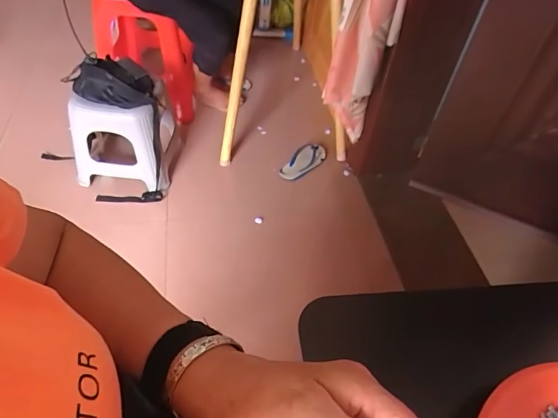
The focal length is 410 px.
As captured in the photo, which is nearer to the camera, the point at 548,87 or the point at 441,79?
the point at 548,87

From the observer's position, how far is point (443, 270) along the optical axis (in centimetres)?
161.9

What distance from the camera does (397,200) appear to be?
163.0cm

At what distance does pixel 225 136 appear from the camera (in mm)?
1550

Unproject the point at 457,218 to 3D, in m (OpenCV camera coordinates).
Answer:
(0.668, 0.036, 1.541)

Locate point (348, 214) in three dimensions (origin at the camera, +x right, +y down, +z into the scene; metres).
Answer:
(0.252, 0.022, 1.496)

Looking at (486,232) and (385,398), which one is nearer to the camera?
(385,398)

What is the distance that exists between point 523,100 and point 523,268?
0.602m

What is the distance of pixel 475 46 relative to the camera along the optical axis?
3.976ft

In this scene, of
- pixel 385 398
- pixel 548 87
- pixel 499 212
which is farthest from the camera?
pixel 499 212

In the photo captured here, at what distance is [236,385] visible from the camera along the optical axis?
0.702 feet

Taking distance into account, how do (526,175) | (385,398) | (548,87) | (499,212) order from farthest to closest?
(499,212), (526,175), (548,87), (385,398)

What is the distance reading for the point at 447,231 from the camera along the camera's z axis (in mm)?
1577

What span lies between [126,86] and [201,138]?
43.5 cm

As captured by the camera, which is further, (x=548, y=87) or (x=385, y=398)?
(x=548, y=87)

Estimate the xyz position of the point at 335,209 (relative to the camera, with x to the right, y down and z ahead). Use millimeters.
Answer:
(207, 1, 1521)

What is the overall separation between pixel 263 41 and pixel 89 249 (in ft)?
7.076

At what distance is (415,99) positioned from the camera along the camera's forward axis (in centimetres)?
139.0

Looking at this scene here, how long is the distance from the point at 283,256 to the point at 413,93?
0.719 m

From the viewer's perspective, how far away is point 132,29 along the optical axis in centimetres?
189.0

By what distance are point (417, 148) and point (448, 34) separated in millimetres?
403

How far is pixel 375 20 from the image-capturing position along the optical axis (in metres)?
1.078

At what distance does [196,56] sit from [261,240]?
681 mm
